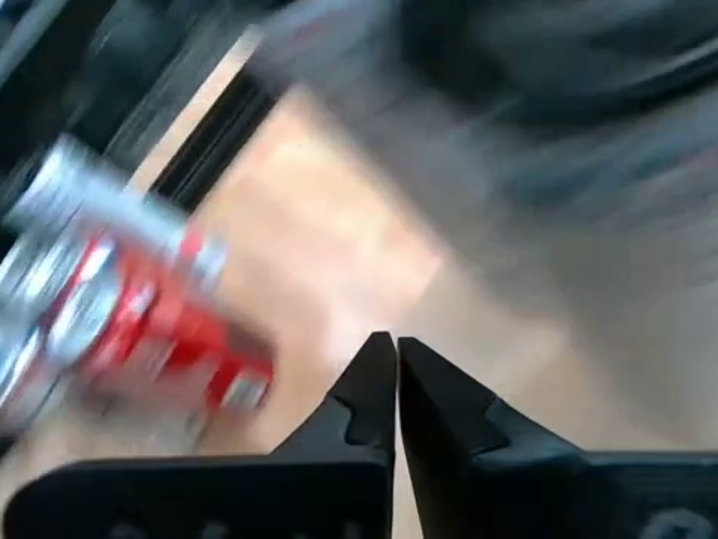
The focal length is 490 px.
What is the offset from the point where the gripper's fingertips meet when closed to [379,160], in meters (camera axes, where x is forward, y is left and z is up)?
(0.022, 0.005, 0.048)

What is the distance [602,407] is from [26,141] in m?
0.858

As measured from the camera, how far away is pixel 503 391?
0.639 feet

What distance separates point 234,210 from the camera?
44.9 cm

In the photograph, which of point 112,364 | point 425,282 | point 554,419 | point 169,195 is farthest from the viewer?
point 169,195

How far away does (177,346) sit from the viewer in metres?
0.262

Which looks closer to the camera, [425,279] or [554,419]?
[554,419]

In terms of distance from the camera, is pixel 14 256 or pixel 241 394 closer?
pixel 241 394

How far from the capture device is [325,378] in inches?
11.96

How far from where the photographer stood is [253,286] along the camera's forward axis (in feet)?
1.261

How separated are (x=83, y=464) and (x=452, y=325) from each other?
0.196 meters

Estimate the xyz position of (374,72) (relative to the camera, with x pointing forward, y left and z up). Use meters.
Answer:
(0.102, -0.003, 0.042)

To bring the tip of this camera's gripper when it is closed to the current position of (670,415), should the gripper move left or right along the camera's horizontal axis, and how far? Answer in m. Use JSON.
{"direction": "right", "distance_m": 0.093}

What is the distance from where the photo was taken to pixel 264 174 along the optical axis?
0.448 metres

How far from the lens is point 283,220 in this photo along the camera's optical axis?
40.1 cm

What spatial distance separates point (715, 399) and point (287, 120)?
0.406 metres

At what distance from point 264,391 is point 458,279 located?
0.157 meters

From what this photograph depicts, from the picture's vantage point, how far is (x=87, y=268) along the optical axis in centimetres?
28.0

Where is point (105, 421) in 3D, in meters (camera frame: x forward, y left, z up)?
(0.294, 0.155, -0.093)

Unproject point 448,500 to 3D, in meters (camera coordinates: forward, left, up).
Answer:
(0.067, -0.012, -0.032)

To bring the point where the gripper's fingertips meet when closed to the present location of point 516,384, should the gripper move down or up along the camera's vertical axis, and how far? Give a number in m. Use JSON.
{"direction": "down", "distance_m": 0.027}

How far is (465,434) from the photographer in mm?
64

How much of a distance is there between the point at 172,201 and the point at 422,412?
1.544 ft

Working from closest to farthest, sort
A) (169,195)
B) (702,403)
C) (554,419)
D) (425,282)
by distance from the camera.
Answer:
(702,403) < (554,419) < (425,282) < (169,195)

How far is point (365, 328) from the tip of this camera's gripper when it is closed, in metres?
0.195

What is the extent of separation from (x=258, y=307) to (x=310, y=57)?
0.286m
